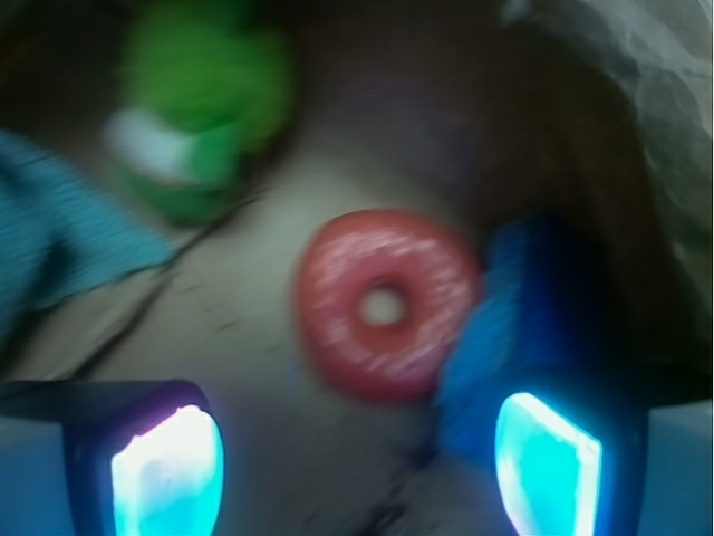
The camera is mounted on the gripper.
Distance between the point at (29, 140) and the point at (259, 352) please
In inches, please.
3.8 in
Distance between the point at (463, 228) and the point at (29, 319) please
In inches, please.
5.2 in
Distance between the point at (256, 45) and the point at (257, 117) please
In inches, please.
0.6 in
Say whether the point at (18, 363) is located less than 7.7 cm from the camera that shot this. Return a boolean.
false
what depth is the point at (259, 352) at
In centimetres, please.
11.0 cm
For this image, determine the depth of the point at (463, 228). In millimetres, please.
113 mm
